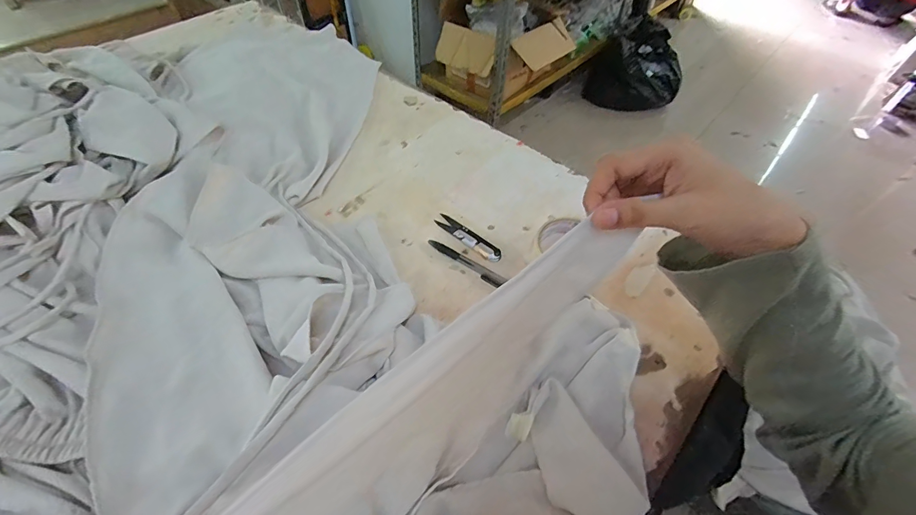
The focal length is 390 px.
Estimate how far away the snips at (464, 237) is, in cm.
50.7
